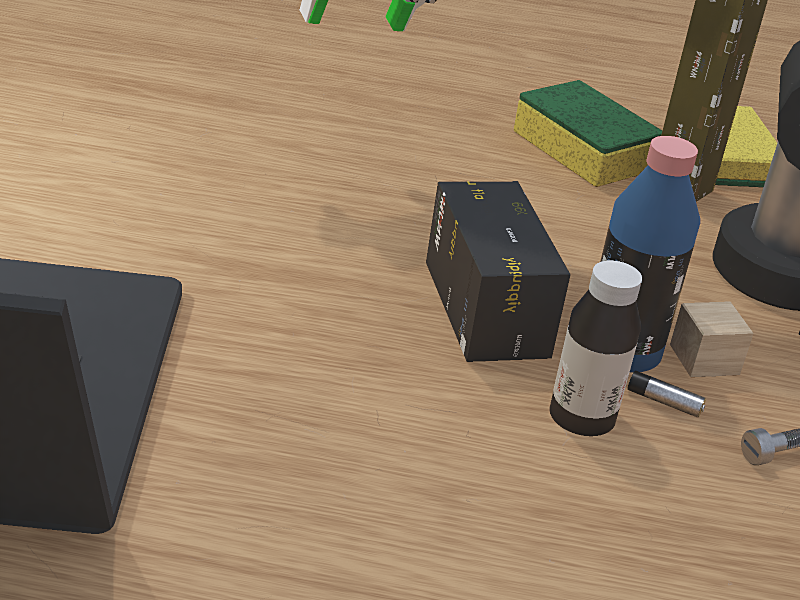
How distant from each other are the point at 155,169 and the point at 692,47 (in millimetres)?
440

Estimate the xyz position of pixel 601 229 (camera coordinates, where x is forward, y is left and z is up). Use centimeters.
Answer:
(105.9, -16.3, 5.7)

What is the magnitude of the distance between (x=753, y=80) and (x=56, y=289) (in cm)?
78.3

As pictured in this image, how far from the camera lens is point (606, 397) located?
82.3cm

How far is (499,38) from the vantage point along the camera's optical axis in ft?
4.465

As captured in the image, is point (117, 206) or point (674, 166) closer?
point (674, 166)

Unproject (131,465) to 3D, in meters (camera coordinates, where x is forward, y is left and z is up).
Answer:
(0.764, 0.156, -0.096)

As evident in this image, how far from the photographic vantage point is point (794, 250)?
98.6cm

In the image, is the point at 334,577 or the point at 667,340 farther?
the point at 667,340

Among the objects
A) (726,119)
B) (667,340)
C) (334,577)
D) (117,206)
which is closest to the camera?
(334,577)

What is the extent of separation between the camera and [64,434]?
621 millimetres

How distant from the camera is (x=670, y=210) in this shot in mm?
838

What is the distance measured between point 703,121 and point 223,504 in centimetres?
53.5

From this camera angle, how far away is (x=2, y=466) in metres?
0.656

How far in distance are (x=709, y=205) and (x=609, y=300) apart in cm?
36.1

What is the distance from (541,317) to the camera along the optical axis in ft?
2.889

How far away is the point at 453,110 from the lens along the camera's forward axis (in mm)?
1208

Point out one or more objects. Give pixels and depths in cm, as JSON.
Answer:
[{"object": "bolt", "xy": [767, 444], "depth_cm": 82.2}, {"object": "block", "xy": [711, 339], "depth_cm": 88.8}]
